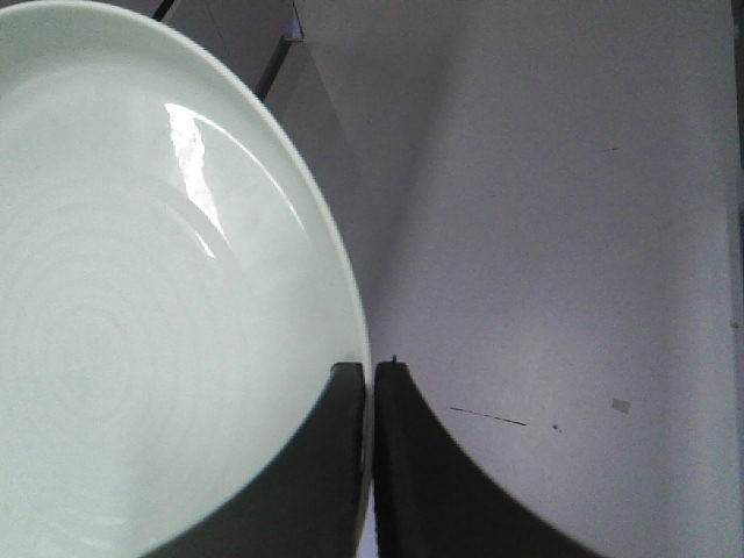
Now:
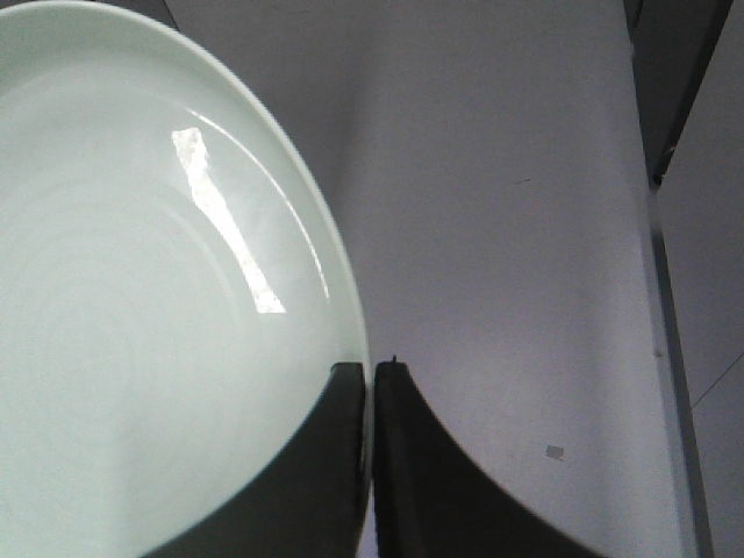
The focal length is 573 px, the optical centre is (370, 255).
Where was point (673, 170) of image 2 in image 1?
out of view
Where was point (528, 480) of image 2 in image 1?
[590, 426]
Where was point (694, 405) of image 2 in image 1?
out of view
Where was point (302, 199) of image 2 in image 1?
moved
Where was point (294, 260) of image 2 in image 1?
moved
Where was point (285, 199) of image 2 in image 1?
moved
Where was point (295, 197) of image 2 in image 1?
moved
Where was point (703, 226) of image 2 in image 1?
out of view
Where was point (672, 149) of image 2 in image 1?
out of view
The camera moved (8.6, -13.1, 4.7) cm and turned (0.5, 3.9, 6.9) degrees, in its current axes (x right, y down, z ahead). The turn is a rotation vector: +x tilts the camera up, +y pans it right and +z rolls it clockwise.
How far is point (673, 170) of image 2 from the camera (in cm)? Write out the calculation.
In image 1: out of view, so can't triangulate
Depth: about 111.7 cm
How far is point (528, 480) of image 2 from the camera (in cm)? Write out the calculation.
In image 1: (590, 426)
Lens distortion: small
With the camera's turn undone = (590, 426) rotated by (-0.5, -3.9, -6.9) degrees = (565, 402)
Disparity in y = 402 - 480 = -78 px
Pixels from centre = 402 - 255 = 147 px
Depth = (focal length * move down - pixels from centre * move ahead) / disparity = (573 * (-13.1) - 147 * 4.7) / (-78) = (-7506.3 - 690.9) / (-78) = -8197.2 / (-78) = 105.1 cm
